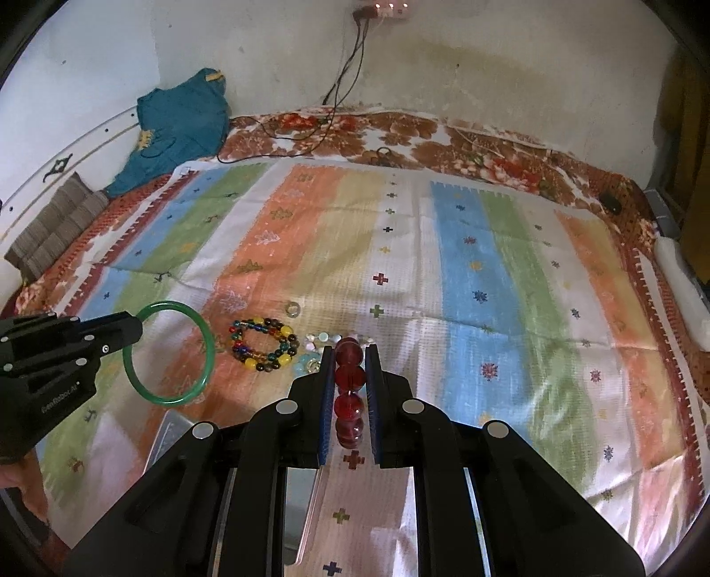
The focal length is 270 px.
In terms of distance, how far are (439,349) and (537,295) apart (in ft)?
0.653

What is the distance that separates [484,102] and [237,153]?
767 millimetres

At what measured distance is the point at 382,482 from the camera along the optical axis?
0.193 metres

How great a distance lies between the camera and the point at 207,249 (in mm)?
391

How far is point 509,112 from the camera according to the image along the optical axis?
0.628 m

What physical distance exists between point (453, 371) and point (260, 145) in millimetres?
752

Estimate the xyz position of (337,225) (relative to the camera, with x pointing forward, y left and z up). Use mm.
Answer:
(433, 27, 105)

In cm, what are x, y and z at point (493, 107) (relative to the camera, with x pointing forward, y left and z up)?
(63.6, -43.8, 57.7)

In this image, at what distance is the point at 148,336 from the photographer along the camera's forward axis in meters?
0.280

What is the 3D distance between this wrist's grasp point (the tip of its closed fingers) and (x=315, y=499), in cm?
15.5

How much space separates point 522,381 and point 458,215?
1.063 ft

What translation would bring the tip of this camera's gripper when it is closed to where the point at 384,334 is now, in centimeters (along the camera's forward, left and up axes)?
(17.0, -3.2, -1.3)

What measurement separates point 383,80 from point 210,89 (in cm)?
63.3

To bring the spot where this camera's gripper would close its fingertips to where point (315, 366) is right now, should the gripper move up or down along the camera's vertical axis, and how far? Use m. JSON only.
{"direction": "down", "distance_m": 0.042}

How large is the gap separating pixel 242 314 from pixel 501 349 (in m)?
0.316

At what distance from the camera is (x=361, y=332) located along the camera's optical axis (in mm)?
302

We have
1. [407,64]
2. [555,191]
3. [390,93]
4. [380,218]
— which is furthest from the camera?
[390,93]

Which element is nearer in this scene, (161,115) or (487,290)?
(487,290)

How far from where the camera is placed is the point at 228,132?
28.58 inches

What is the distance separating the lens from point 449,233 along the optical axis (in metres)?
0.428

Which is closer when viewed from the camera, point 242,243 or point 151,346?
point 151,346

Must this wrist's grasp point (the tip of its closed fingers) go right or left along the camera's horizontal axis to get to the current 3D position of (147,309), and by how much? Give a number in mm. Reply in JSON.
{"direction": "left", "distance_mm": 144}

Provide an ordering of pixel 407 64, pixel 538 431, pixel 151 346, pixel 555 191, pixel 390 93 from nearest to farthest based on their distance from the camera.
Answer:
pixel 538 431 < pixel 151 346 < pixel 555 191 < pixel 407 64 < pixel 390 93

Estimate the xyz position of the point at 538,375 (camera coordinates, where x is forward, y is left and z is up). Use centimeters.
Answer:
(25.9, -21.8, -10.1)

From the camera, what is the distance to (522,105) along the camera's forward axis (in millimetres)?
592

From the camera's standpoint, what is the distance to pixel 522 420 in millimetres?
229

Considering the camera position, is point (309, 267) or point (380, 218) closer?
point (309, 267)
